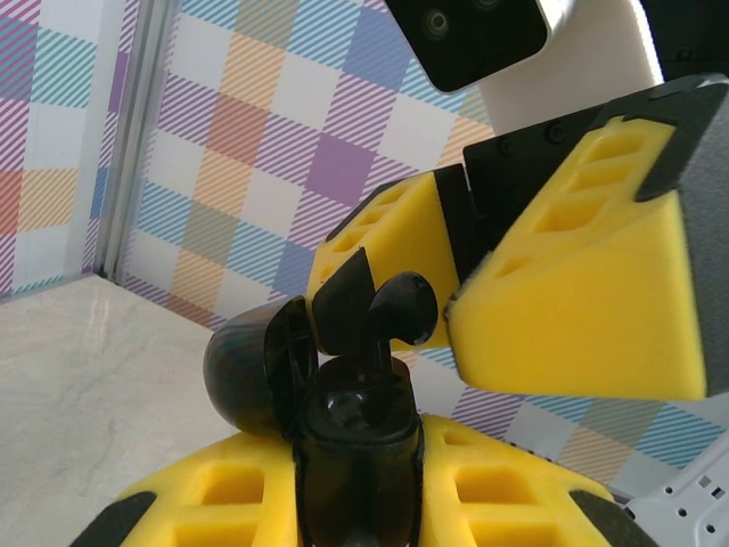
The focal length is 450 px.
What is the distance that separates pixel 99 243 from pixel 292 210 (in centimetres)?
34.9

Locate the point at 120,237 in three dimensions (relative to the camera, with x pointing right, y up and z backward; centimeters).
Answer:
(-41.0, 6.4, -76.6)

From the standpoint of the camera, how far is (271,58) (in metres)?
0.65

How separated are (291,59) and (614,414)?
2.333 feet

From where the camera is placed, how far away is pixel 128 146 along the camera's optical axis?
2.320 ft

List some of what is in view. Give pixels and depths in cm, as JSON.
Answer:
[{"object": "small curved black earbud", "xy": [386, 310], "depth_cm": 8.0}, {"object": "glossy black clamshell charging case", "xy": [359, 443], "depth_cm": 7.4}]

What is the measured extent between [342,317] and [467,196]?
0.07 meters

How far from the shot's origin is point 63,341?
0.56 meters

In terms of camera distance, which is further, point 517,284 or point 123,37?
point 123,37

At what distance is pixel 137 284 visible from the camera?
0.81 metres

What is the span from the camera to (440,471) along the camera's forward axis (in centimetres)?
7.2

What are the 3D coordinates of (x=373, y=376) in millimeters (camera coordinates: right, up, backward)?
(3, -20, -87)

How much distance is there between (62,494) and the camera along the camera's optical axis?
382mm

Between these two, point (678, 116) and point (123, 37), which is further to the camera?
point (123, 37)

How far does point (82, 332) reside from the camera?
586 millimetres

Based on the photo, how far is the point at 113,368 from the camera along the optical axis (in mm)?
545

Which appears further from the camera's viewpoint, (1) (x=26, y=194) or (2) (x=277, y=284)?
(2) (x=277, y=284)

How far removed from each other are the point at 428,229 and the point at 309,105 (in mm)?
584
